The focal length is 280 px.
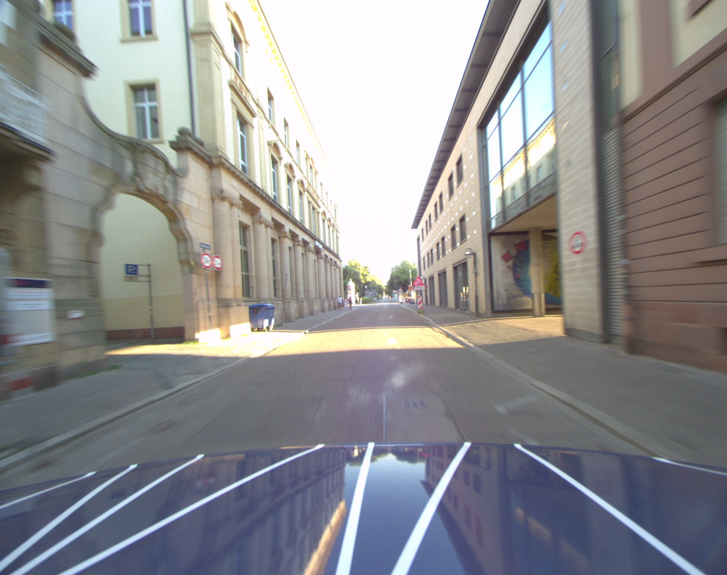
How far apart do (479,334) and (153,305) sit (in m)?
13.0

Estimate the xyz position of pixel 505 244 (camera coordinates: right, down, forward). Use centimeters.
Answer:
(702, -207, 1389)

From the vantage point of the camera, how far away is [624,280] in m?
5.37

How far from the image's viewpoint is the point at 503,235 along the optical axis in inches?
545

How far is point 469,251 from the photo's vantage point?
1629 centimetres

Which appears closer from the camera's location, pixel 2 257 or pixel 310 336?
pixel 2 257

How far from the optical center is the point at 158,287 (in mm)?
11826

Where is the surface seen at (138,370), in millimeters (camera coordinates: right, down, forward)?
(-5688, 2106, 7295)

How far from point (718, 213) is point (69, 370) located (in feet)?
39.1

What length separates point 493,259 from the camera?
1384 centimetres

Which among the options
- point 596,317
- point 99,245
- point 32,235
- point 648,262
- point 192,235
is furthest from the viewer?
point 192,235

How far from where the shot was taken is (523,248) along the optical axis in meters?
13.7

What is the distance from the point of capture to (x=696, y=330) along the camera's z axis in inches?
165

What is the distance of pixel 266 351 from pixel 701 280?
10.3 metres

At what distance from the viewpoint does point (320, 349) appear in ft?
31.1

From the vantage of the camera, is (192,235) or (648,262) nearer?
(648,262)

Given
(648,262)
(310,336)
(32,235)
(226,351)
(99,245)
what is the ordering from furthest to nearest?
1. (310,336)
2. (226,351)
3. (99,245)
4. (32,235)
5. (648,262)

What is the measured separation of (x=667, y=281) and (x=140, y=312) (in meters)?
16.0

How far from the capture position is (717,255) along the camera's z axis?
408 centimetres

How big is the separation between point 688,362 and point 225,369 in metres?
9.40

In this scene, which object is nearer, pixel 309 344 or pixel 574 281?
pixel 574 281

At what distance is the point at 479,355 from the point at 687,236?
4.43 m

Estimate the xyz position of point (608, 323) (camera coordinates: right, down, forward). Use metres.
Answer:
(5.54, 0.81, 6.22)
